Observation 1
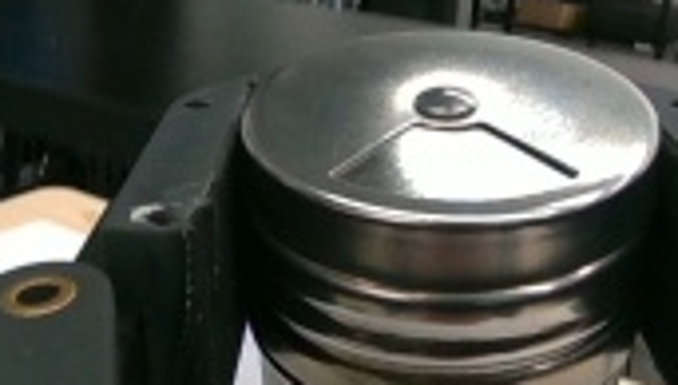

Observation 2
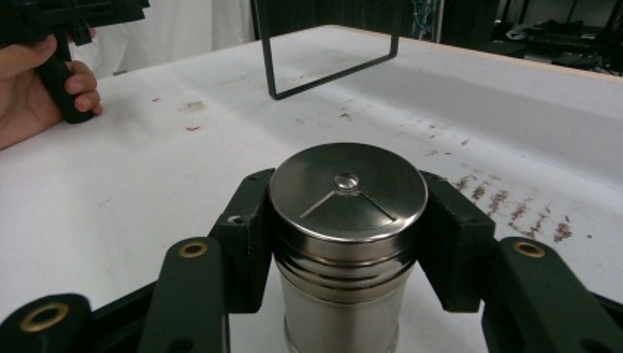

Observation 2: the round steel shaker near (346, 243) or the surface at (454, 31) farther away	the surface at (454, 31)
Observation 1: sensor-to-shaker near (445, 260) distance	0.07 m
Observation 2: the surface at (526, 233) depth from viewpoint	0.17 m
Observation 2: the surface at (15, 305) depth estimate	0.15 m
